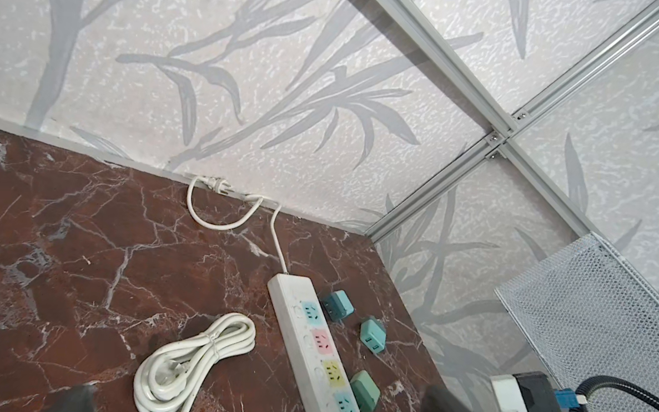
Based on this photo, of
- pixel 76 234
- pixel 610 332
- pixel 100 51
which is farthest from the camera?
pixel 610 332

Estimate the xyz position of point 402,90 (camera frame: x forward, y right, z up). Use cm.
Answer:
(70.4, 12.3, 19.5)

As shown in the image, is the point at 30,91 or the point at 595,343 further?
the point at 595,343

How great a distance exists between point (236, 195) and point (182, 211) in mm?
142

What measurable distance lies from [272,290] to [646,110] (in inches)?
29.12

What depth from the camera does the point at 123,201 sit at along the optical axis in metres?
0.46

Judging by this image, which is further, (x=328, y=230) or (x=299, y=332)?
(x=328, y=230)

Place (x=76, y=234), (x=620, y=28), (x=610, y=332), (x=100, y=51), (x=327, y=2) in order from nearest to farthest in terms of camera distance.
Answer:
(x=76, y=234) < (x=100, y=51) < (x=327, y=2) < (x=610, y=332) < (x=620, y=28)

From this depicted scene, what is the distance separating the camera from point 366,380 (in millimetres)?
601

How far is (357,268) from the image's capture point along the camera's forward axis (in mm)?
855

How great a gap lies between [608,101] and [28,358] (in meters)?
1.00

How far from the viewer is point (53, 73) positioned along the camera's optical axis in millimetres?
402

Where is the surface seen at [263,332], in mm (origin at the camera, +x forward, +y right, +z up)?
(527, -96, -167)

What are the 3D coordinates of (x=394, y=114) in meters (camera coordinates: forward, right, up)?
(0.741, 0.115, 0.164)

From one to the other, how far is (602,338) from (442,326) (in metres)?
0.27

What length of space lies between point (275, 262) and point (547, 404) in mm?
392

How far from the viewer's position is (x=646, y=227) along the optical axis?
30.12 inches

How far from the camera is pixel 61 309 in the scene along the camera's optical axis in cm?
33.1

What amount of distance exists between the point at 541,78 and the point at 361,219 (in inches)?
18.24

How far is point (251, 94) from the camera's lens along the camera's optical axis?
56.2 centimetres

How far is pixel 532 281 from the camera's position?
79.1 centimetres

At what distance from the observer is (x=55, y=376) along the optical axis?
11.73 inches

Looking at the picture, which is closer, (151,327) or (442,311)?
(151,327)
